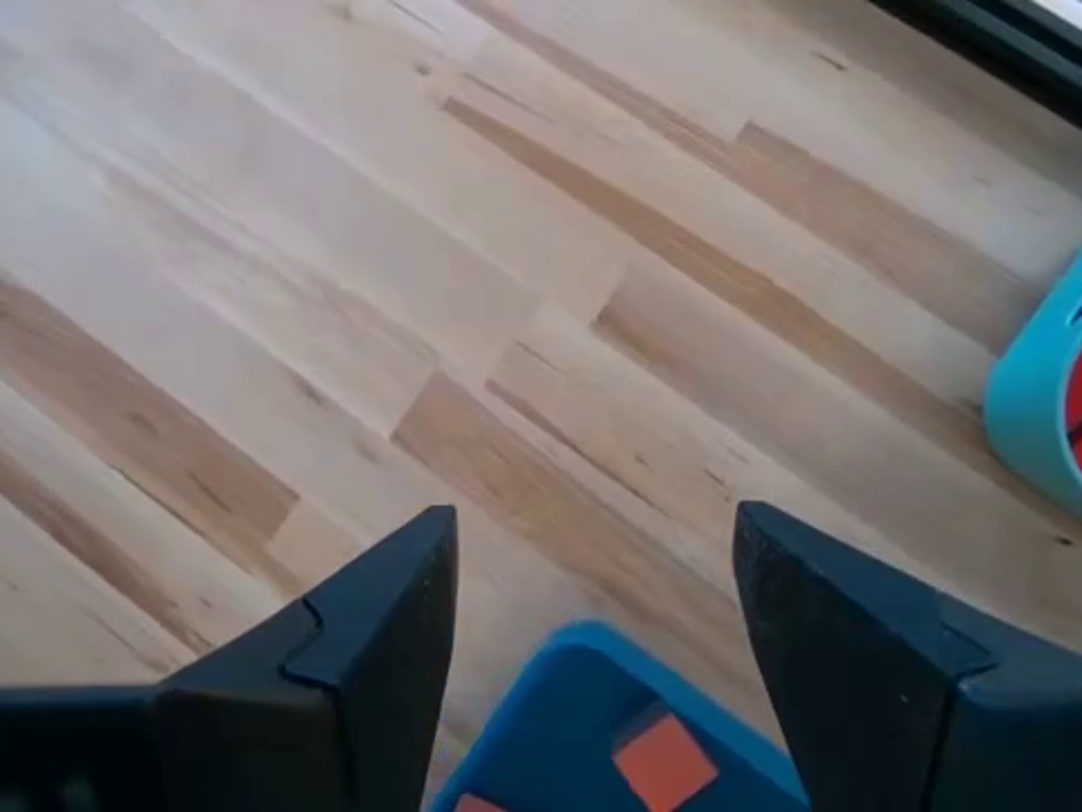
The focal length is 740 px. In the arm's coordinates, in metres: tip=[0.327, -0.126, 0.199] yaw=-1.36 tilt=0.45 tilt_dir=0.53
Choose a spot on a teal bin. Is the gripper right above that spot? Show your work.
Teal bin: at (1031, 389)
Spot straight below the gripper: (633, 484)
Offset right in the picture ≈ 0.135 m
Offset up in the picture ≈ 0.035 m
Picture right, in the arm's axes = (cos(yaw), sin(yaw)) = (cos(-1.36), sin(-1.36)) = (0.209, -0.978)
Picture up, in the arm's axes = (-sin(yaw), cos(yaw)) = (0.978, 0.209)
Move = offset right × picture right + offset up × picture up = 0.135 × (0.209, -0.978) + 0.035 × (0.978, 0.209) = (0.062, -0.125) m
Target = tip + move = (0.327, -0.126) + (0.062, -0.125) = (0.389, -0.251) m
Length of the move = √(0.062² + (-0.125)²) = 0.140 m
Lined up (within 0.02 m)? 0.140 ≥ 0.02, so no
